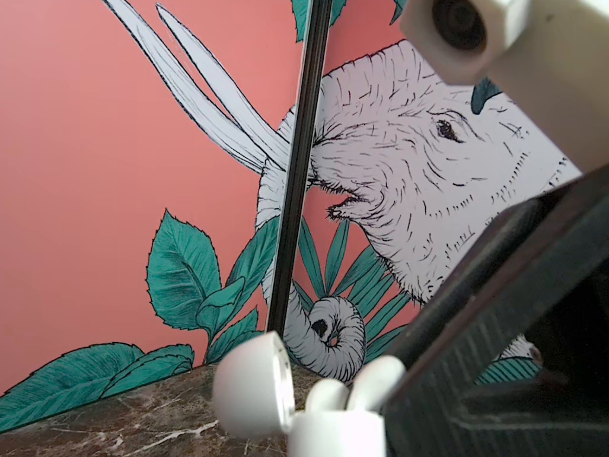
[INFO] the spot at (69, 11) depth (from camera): 55.0 cm.
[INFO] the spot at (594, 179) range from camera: 8.7 cm.
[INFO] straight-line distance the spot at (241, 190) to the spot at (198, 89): 19.1 cm.
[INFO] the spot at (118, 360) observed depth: 66.5 cm.
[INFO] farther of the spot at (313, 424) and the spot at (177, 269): The spot at (177, 269).
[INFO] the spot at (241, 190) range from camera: 81.3 cm.
